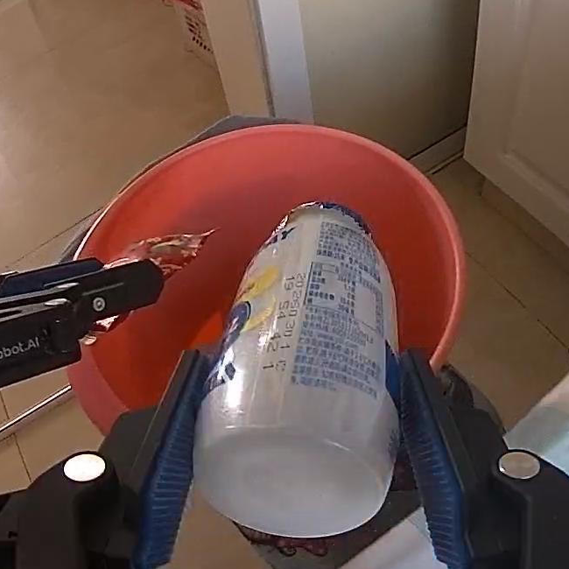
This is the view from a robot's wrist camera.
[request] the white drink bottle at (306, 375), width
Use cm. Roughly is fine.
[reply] Approximately 3cm.
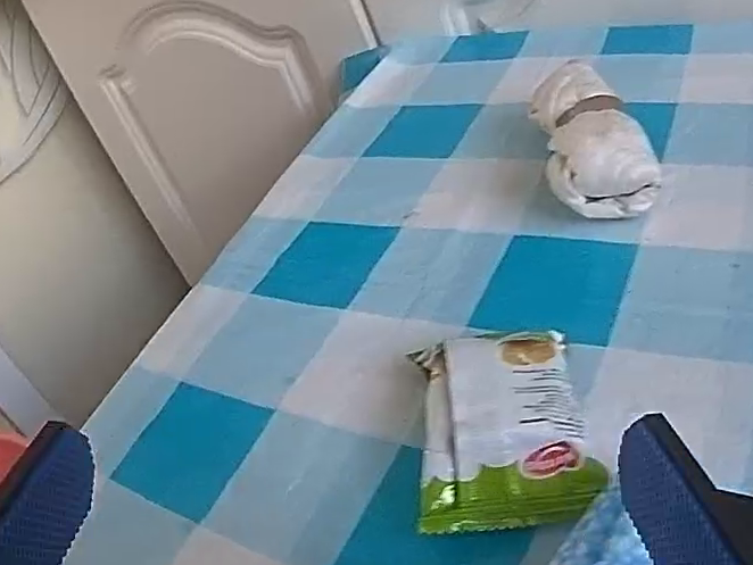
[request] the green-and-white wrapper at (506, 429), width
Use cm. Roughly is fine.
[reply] Approximately 5cm.
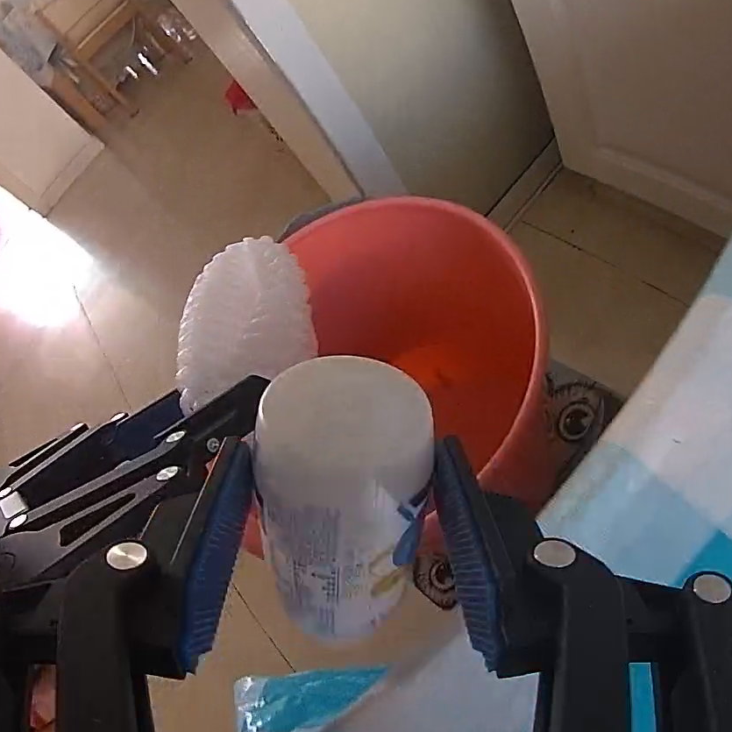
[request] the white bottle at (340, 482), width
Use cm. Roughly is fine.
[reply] Approximately 3cm.
